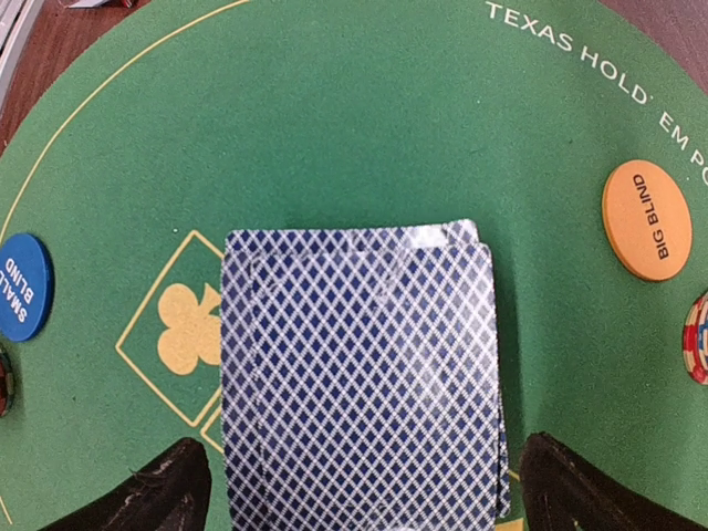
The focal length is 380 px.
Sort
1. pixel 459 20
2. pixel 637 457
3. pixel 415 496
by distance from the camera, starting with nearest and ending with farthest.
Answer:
pixel 415 496 < pixel 637 457 < pixel 459 20

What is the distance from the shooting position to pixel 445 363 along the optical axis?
0.286ft

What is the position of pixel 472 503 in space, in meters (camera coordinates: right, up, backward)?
(0.029, -0.062, -0.080)

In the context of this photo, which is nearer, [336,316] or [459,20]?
[336,316]

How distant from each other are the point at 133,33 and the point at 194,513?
0.200 metres

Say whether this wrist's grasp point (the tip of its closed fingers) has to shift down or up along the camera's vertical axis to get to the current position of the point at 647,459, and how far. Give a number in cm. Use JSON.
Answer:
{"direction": "down", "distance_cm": 2.5}

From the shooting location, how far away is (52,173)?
128 millimetres

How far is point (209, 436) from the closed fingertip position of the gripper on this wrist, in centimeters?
5.7

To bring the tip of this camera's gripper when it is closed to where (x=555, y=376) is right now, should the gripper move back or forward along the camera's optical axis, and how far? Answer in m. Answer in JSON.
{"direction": "forward", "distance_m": 0.021}

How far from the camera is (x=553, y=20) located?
0.133m

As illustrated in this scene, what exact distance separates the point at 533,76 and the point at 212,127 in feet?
0.419

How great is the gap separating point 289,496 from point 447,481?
4.0 cm

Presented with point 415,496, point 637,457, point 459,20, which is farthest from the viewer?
point 459,20

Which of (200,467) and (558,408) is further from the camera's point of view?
(558,408)

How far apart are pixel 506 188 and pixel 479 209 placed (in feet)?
0.043

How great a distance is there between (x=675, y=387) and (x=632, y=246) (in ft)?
0.210

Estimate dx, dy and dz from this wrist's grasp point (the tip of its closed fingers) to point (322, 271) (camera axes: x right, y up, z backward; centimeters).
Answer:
(-1.1, 5.2, -0.1)

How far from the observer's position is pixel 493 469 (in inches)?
3.20

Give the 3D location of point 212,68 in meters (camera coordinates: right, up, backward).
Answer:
(-0.060, 0.079, -0.132)

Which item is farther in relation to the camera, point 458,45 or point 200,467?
point 458,45

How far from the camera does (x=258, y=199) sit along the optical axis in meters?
0.123

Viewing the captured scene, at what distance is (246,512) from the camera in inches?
3.19

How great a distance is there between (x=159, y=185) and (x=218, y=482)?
0.110 m

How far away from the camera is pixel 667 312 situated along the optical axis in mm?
114

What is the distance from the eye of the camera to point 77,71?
13.6cm

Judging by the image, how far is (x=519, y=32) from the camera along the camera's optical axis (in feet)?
0.432

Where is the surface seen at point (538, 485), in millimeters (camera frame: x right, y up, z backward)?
(48, -59, -80)
